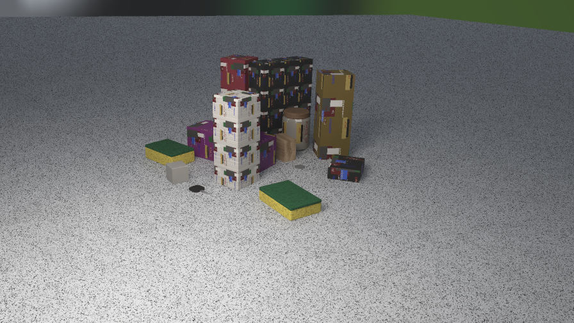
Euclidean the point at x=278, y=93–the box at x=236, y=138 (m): 0.33
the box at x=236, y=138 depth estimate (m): 0.97
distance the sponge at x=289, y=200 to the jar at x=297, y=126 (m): 0.35
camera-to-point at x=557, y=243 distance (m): 0.84
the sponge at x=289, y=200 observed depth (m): 0.91
